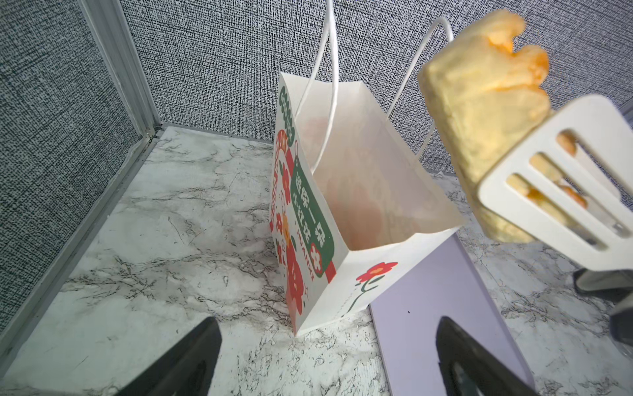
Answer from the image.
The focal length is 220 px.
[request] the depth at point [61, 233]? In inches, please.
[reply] About 14.3 inches.
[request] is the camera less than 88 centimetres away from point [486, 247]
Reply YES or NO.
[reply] YES
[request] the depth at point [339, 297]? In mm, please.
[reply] Close to 218 millimetres.
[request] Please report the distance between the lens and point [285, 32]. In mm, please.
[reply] Roughly 437 millimetres from the viewpoint.
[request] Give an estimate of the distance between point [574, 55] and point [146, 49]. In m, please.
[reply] Best guess: 0.909 metres.
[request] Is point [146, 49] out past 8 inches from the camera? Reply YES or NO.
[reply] YES
